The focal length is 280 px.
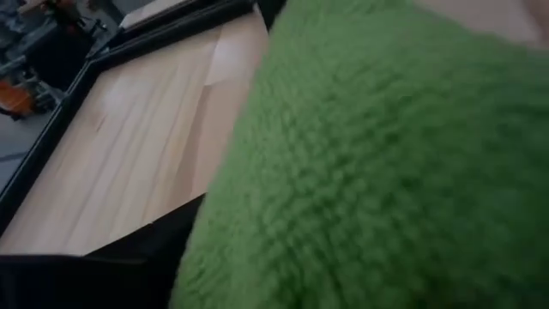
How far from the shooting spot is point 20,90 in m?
2.617

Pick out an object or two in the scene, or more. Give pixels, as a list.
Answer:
- towel [369, 172]

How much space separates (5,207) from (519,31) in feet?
1.775

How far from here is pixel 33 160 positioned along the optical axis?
1.214 ft

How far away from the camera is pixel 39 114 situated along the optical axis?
2.879m

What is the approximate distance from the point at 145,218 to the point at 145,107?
0.162 metres

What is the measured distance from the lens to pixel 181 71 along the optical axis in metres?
0.355

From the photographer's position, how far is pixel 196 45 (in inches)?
14.86

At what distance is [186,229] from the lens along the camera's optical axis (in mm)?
75

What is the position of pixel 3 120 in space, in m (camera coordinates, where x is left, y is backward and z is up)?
(3.164, -3.191, 0.425)

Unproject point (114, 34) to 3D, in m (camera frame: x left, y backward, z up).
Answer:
(0.282, -0.478, 0.213)

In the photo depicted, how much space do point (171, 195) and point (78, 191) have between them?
143 mm

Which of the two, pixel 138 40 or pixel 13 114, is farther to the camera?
pixel 13 114

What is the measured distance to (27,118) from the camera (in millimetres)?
2946

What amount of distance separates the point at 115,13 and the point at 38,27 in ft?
1.726

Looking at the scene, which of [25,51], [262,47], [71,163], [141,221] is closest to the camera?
[141,221]

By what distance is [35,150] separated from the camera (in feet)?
1.230

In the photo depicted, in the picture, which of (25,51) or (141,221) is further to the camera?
(25,51)
